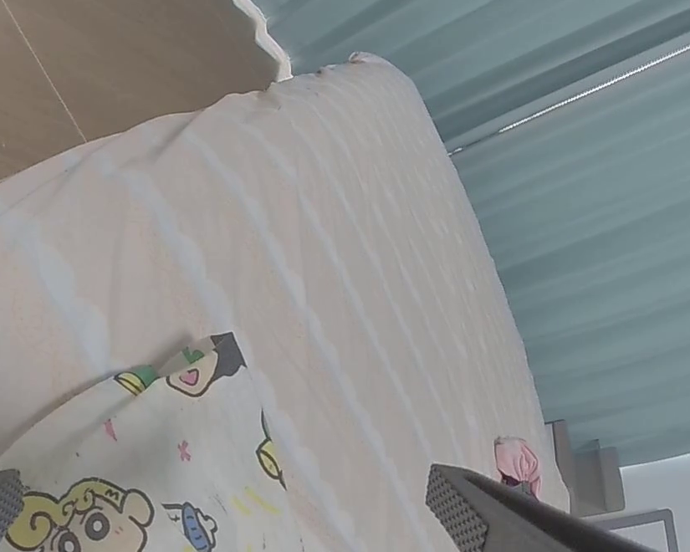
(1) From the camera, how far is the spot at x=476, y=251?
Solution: 1.05 m
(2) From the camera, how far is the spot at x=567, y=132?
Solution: 1.37 m
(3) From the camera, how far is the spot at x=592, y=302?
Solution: 1.63 m
